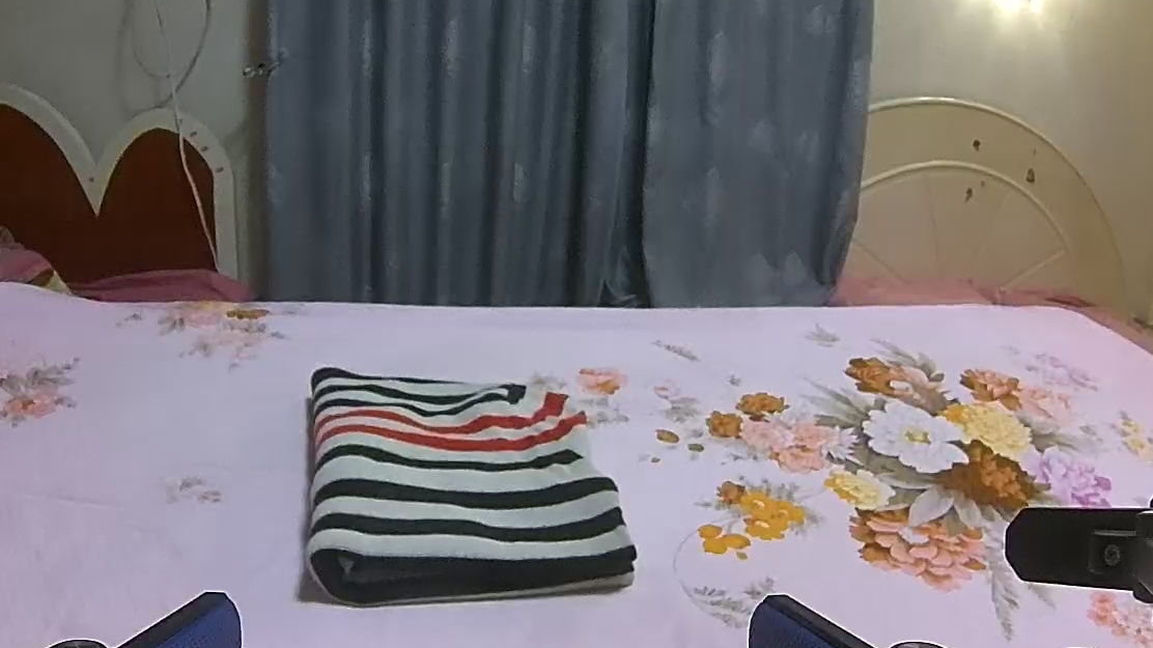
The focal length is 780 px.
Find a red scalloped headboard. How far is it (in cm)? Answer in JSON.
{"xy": [22, 196], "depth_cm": 180.3}
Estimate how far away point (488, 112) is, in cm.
189.6
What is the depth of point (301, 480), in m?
0.61
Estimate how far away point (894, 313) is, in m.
1.06
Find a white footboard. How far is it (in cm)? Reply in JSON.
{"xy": [986, 206], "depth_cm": 209.8}
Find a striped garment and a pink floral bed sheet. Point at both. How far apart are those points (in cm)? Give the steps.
Striped garment: pixel (462, 491), depth ≈ 54.7 cm
Pink floral bed sheet: pixel (84, 507), depth ≈ 54.7 cm
Offset across the image ≈ 30.0 cm
Depth offset = 54.7 - 54.7 = 0.0 cm
Distance = sqrt(offset across the image^2 + depth offset^2) = sqrt(30.0^2 + 0.0^2) = 30.0 cm
